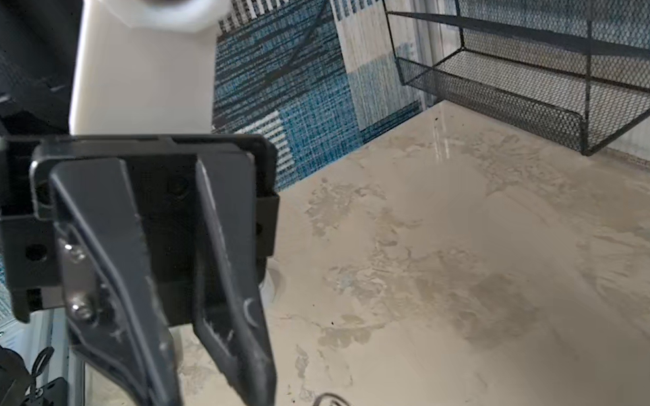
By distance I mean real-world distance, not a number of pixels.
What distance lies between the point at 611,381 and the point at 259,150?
0.37 meters

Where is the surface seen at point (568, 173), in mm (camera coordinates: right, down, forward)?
(300, -33, 602)

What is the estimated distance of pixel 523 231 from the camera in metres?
0.55

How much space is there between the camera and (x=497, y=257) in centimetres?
52.3

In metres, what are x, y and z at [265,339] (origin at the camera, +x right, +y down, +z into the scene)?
(-0.015, 0.032, 0.110)

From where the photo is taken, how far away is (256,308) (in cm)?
11.4

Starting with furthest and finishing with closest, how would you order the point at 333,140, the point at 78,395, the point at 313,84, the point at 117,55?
the point at 333,140 > the point at 313,84 > the point at 78,395 > the point at 117,55

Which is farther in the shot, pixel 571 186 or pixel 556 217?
pixel 571 186

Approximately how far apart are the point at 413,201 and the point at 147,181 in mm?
527

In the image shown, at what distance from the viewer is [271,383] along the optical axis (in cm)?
10.5

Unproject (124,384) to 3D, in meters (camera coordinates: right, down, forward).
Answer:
(-0.055, 0.047, 0.114)

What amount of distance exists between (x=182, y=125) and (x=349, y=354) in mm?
363

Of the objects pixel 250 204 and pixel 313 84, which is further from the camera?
pixel 313 84

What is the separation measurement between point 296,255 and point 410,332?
8.04 inches

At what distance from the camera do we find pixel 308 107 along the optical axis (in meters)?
0.80

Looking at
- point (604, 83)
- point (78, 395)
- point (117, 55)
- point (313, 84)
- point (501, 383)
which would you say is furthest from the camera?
point (313, 84)

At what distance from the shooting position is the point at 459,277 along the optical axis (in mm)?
515

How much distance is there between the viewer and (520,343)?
43.3cm

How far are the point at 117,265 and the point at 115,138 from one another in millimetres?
60

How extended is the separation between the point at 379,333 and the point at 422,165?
11.85 inches

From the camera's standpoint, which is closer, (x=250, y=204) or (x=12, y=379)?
(x=250, y=204)

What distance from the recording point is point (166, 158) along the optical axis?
14.6 centimetres

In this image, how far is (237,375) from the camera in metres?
0.12
